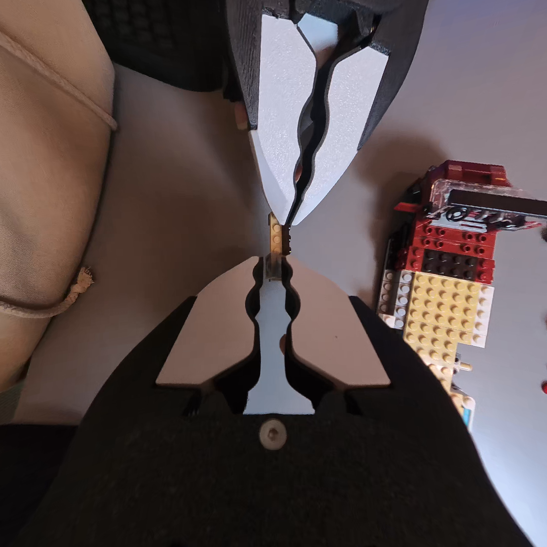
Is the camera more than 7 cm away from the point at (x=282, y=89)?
yes
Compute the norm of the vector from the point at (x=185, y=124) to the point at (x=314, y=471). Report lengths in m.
0.256 m
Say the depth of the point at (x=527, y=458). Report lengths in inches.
6.2 in
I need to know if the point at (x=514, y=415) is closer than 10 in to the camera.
yes
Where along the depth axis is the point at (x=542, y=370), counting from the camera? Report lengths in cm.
16.0 cm
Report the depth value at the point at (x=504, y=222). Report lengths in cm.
13.5 cm
